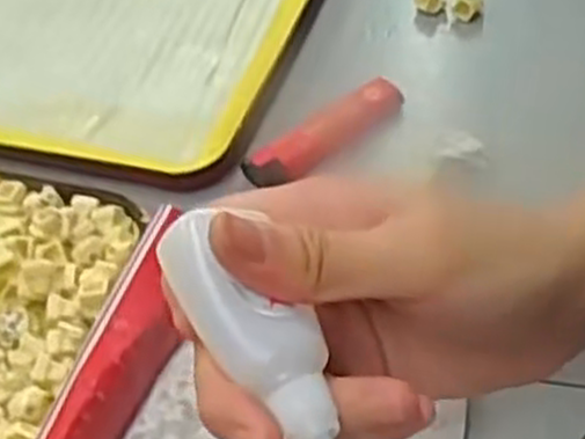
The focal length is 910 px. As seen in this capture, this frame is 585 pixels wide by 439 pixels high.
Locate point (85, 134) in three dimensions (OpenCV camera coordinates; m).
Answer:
(-0.092, -0.038, 0.413)

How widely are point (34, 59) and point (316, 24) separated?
0.14 m

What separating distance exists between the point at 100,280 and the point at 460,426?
14.3 centimetres

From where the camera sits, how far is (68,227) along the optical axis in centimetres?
35.9

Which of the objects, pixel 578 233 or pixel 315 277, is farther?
pixel 578 233

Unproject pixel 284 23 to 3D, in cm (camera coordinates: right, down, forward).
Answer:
(-0.4, -9.6, 44.5)

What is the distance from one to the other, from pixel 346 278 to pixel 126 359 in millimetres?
107

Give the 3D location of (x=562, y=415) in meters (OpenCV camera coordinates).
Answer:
(0.092, 0.067, 0.304)

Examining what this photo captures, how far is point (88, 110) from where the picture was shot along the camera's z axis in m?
0.42

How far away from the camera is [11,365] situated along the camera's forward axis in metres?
0.33

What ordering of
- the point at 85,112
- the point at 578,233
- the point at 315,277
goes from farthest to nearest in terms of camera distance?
the point at 85,112 → the point at 578,233 → the point at 315,277

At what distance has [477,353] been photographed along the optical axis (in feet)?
0.84

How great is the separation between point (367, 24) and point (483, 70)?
0.06 meters

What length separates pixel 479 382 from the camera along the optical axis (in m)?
0.27

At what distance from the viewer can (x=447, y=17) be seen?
1.478 feet

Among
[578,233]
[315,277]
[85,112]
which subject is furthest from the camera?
[85,112]

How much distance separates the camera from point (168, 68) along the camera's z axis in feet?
1.45

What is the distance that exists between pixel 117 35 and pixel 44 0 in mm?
49

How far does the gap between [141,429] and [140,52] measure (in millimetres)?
202

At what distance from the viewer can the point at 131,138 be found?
1.340 ft

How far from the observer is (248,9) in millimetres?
462

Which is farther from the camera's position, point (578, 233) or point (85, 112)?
point (85, 112)
